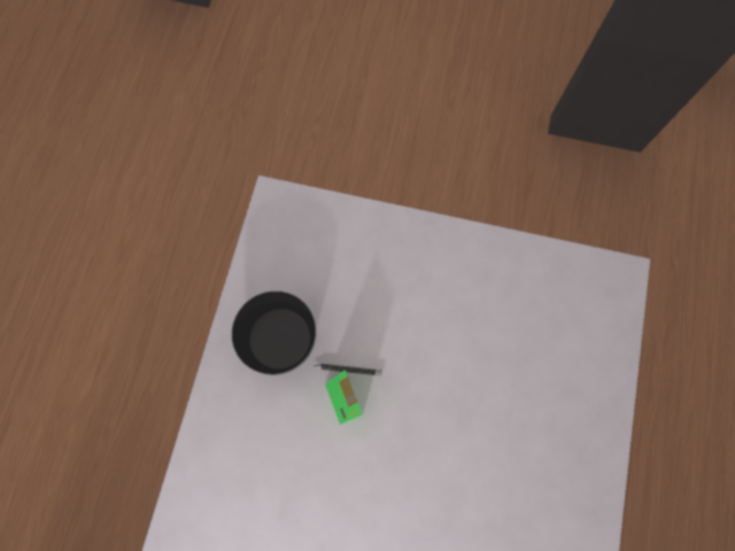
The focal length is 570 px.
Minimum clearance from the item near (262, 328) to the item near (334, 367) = 0.9 inches
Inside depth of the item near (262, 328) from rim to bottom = 3.1 inches
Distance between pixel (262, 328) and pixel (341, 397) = 9.1 inches
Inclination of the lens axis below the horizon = 74 degrees
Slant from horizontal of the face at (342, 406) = 63 degrees
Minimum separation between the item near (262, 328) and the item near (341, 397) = 2.5 inches
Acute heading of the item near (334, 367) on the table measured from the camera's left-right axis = 6 degrees
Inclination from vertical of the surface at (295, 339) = 90 degrees
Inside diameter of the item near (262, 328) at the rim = 6.6 inches
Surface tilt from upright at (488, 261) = 90 degrees
